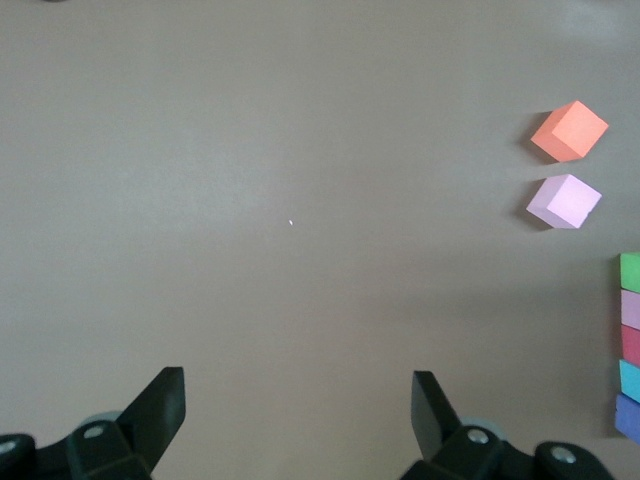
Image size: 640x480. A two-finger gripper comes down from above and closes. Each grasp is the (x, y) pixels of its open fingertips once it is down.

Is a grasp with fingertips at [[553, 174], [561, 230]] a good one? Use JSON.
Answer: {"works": true}

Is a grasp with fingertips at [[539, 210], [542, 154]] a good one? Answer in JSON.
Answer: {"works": false, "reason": "finger_hits_object"}

